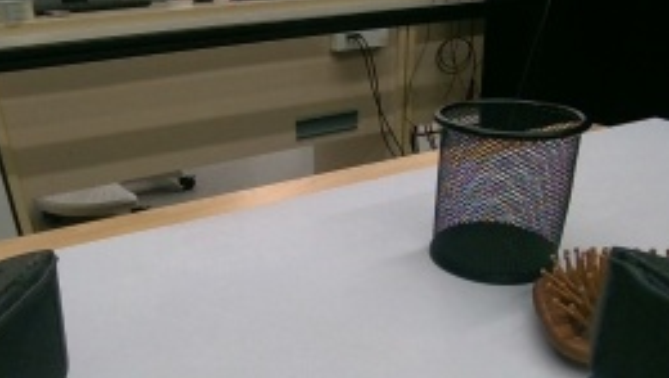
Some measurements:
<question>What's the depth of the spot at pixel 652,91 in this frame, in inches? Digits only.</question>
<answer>61.0</answer>
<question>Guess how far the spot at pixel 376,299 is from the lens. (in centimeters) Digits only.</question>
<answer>34.6</answer>
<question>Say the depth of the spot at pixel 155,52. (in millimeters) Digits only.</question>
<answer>1085</answer>
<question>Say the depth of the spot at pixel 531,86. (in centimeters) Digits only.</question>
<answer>154.7</answer>
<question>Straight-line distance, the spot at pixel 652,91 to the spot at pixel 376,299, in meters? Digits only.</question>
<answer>1.464</answer>
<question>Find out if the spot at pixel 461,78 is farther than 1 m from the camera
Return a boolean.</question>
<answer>True</answer>
